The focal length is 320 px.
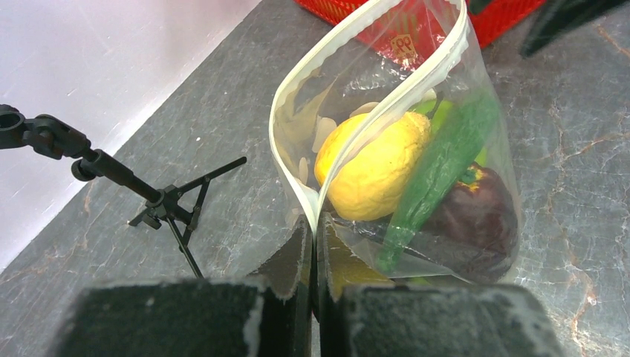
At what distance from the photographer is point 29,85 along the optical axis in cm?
46.3

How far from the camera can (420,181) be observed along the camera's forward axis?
0.188m

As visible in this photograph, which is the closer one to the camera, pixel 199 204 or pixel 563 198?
pixel 563 198

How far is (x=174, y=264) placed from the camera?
39.5cm

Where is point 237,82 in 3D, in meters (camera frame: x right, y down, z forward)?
(-0.142, -0.167, 0.553)

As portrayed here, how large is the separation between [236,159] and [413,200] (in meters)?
0.322

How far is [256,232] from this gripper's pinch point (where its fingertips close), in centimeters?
24.8

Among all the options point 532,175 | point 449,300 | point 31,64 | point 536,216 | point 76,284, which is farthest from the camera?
point 31,64

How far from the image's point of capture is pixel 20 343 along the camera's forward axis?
0.406 metres

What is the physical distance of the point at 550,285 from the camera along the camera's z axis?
10.47 inches

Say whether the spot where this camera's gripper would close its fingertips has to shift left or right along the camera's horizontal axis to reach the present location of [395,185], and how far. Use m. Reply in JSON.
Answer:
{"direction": "right", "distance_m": 0.046}

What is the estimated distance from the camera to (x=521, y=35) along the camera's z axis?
41.5 cm

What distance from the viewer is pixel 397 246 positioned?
0.619ft

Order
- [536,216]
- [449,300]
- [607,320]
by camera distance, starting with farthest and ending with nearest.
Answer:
[536,216]
[607,320]
[449,300]

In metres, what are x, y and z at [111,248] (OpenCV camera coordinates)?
(-0.289, 0.096, 0.442)

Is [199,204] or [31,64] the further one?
[31,64]

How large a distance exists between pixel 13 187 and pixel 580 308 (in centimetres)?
72.2

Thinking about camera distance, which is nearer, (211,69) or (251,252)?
(251,252)

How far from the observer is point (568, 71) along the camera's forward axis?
0.365 meters

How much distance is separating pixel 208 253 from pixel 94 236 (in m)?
0.208

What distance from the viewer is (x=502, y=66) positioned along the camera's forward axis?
1.307ft

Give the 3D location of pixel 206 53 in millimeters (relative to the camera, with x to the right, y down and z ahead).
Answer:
(-226, -249, 636)

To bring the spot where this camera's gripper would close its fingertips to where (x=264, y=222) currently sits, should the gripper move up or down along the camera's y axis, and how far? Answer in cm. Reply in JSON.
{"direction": "down", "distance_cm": 3.3}

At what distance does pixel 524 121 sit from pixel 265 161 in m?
0.314

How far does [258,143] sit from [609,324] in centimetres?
40.8

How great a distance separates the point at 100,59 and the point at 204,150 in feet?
0.784

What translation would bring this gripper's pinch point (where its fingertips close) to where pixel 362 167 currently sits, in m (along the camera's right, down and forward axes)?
(0.027, -0.025, 0.040)
